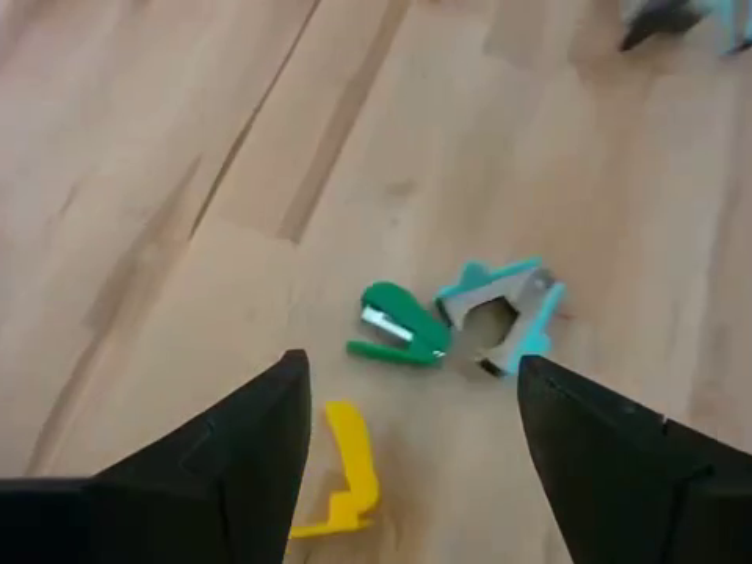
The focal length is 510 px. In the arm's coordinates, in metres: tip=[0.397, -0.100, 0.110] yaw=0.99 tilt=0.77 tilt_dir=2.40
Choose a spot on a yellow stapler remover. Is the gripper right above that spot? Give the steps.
Yellow stapler remover: at (347, 469)
Spot straight below the gripper: (355, 438)
Error right in the picture ~ -0.003 m
Error up in the picture ~ -0.012 m
Picture right, in the arm's axes = (cos(yaw), sin(yaw)) = (cos(0.99), sin(0.99)) = (0.549, 0.836)
Picture up, in the arm's axes = (-sin(yaw), cos(yaw)) = (-0.836, 0.549)
Move = error right * picture right + error up * picture up = -0.003 * (0.549, 0.836) + (-0.012) * (-0.836, 0.549) = (0.008, -0.009) m
New position = tip + move = (0.397, -0.100) + (0.008, -0.009) = (0.405, -0.109) m
Distance to move = sqrt(0.008**2 + (-0.009)**2) = 0.012 m
Lined up (within 0.02 m)? 0.012 < 0.02, so yes
